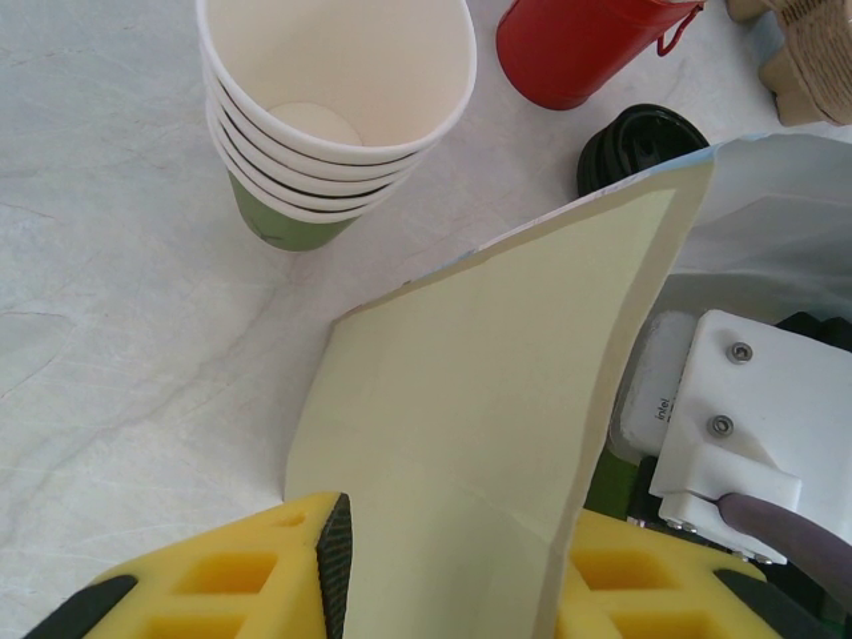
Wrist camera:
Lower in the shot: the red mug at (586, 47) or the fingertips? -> the fingertips
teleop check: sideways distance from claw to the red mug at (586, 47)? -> 10.8 centimetres to the right
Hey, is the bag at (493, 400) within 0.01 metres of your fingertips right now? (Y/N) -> N
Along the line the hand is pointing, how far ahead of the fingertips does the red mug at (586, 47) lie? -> 31.0 centimetres
